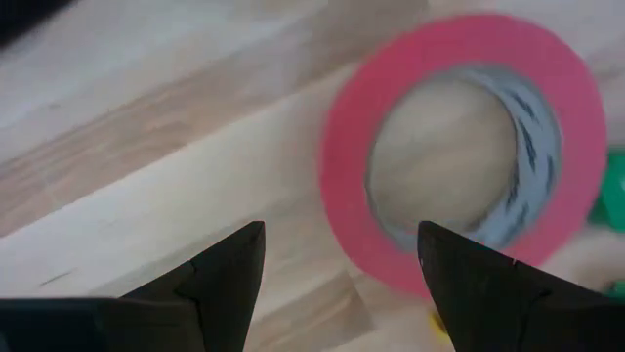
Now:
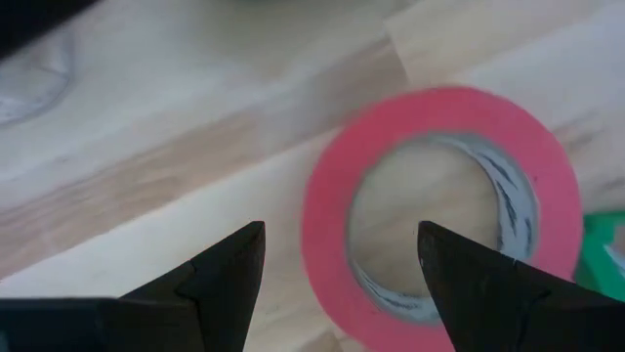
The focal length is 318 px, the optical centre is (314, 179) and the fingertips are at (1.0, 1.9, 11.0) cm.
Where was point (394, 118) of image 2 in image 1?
[418, 51]
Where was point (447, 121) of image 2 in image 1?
[476, 53]
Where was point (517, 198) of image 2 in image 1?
[538, 135]
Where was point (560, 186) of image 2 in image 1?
[587, 121]
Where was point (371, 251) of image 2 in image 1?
[390, 190]
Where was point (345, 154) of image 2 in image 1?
[366, 93]
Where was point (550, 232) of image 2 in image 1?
[572, 169]
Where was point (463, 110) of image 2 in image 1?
[493, 39]
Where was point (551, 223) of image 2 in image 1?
[573, 160]
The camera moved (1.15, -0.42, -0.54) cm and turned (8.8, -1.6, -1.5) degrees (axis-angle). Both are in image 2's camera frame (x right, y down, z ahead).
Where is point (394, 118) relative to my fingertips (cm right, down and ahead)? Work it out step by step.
Match in image 1: (418, 51)
Lens distortion: small
Corrected for the turn = (418, 51) rotated by (-8.8, 1.6, 1.5) degrees = (425, 107)
Disparity in x = 425 - 394 = 31 px
Pixels from centre = 425 - 314 = 111 px
Depth = (focal length × move right - pixels from centre × move ahead) / disparity = (318 × 1.15 - 111 × (-0.54)) / 31 = (365.7 - (-59.94)) / 31 = 425.64 / 31 = 13.7 cm
Right of the camera = (x - centre x) × depth / focal length = (394 - 314) × 13.7 / 318 = 3.4 cm
Down from the camera = (y - centre y) × depth / focal length = (118 - 179) × 13.7 / 318 = -2.6 cm
From the fingertips = (right, down, depth) - fingertips = (3.4, -2.6, 13.7) - (1.0, 1.9, 11.0) = (2.4, -4.5, 2.7) cm
Between the fingers? no
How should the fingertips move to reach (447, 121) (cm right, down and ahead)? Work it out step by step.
Match in image 1: (476, 53)
Lens distortion: small
Corrected for the turn = (476, 53) rotated by (-8.8, 1.6, 1.5) degrees = (482, 109)
Disparity in x = 482 - 447 = 35 px
Pixels from centre = 482 - 314 = 168 px
Depth = (focal length × move right - pixels from centre × move ahead) / disparity = (318 × 1.15 - 168 × (-0.54)) / 35 = (365.7 - (-90.72)) / 35 = 456.42 / 35 = 13.0 cm
Right of the camera = (x - centre x) × depth / focal length = (447 - 314) × 13.0 / 318 = 5.4 cm
Down from the camera = (y - centre y) × depth / focal length = (121 - 179) × 13.0 / 318 = -2.4 cm
From the fingertips = (right, down, depth) - fingertips = (5.4, -2.4, 13.0) - (1.0, 1.9, 11.0) = (4.4, -4.3, 2.0) cm
Between the fingers? no
